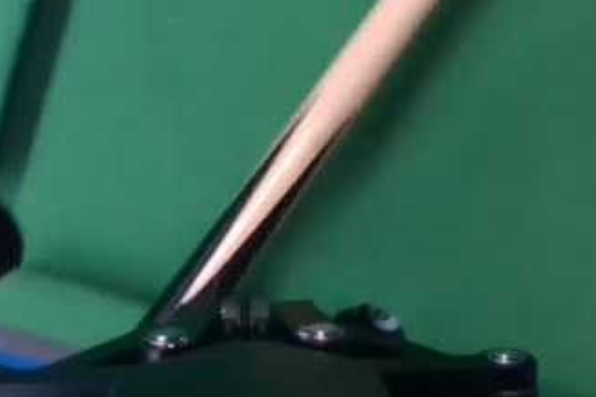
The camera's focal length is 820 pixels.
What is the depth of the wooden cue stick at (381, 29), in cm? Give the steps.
True size: about 1.6 cm
Endpoints: (366, 18), (406, 47)
Size in the image = sqrt((406 - 366)^2 + (47 - 18)^2) = 49 px
Depth = focal length * true size / size in the image = 820 * 1.6 / 49 = 26.8 cm
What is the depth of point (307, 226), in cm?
29.9
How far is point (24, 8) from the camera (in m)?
0.274
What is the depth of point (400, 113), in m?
0.296
